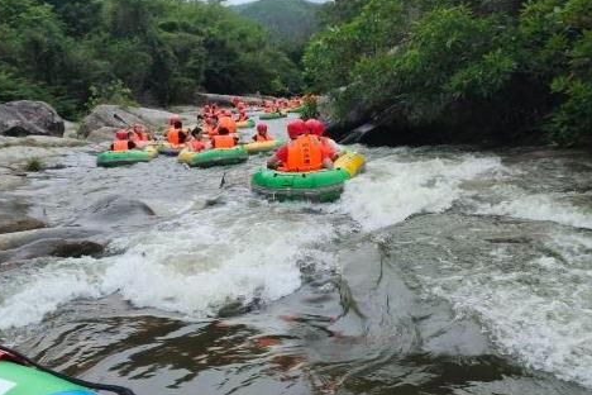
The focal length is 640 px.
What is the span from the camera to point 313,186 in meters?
8.53

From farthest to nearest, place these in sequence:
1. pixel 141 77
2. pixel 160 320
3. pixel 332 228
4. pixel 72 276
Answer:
pixel 141 77, pixel 332 228, pixel 72 276, pixel 160 320

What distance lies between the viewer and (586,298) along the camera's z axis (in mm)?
4063

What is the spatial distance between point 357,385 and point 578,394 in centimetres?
111

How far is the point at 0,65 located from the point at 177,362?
2461 centimetres

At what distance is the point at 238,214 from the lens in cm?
791

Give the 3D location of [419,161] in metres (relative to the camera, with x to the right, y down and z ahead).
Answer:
(2.17, -0.63, 11.09)

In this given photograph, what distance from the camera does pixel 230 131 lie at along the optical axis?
47.6 ft

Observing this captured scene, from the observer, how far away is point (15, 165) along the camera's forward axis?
13452mm

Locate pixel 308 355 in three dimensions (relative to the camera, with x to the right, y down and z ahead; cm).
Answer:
(7, 94, 379)

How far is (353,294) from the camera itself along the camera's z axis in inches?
184

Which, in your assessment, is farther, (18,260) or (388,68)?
(388,68)

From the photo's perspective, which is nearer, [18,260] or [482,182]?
[18,260]

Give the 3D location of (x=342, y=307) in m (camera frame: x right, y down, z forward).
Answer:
(0.33, 0.79, 4.56)

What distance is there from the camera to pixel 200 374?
364 cm

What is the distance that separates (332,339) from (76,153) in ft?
43.7

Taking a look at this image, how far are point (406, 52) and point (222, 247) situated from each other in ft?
23.7

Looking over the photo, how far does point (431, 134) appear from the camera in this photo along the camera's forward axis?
45.0 feet

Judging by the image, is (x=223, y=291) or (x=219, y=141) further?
(x=219, y=141)

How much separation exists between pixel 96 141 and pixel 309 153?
1173cm

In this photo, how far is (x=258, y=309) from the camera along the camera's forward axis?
470cm

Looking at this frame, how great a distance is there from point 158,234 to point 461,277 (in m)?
3.53

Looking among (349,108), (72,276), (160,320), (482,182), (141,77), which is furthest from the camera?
(141,77)
